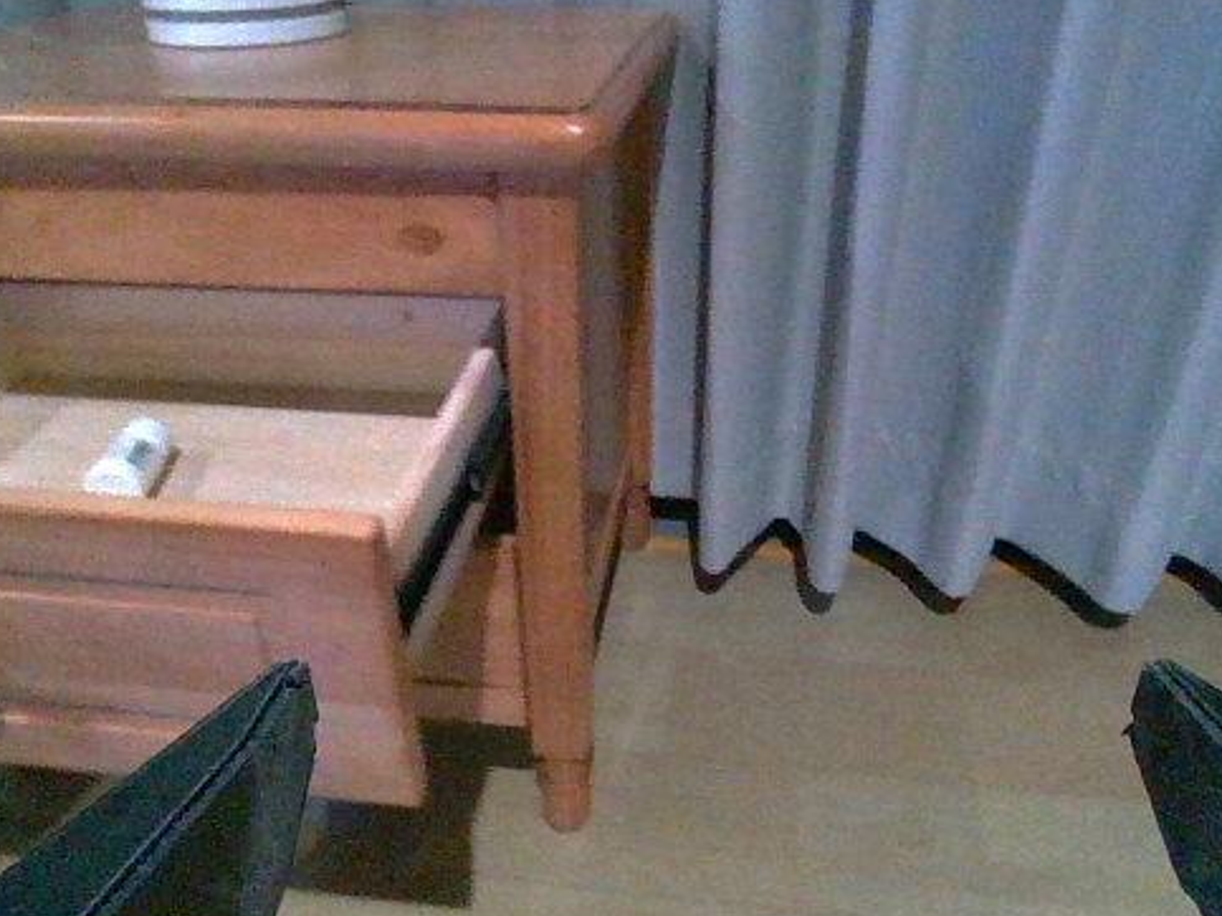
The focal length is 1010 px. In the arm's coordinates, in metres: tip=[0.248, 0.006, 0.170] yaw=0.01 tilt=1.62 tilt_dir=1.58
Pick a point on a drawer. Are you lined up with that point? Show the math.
Drawer: pixel (130, 585)
Going straight down, the gripper lands: below the image
Offset right in the image: about -0.204 m
Offset up in the image: about 0.235 m
Image right, in the arm's axes = (cos(yaw), sin(yaw)) = (cos(0.01), sin(0.01)) = (1.000, 0.010)
Image up, in the arm's axes = (-sin(yaw), cos(yaw)) = (-0.010, 1.000)
Move = offset right * image right + offset up * image up = -0.204 * (1.000, 0.010) + 0.235 * (-0.010, 1.000) = (-0.206, 0.233) m
Target = tip + move = (0.248, 0.006) + (-0.206, 0.233) = (0.042, 0.239) m
Length of the move = sqrt((-0.206)^2 + 0.233^2) = 0.311 m
Lined up (within 0.02 m)? 0.311 >= 0.02, so no
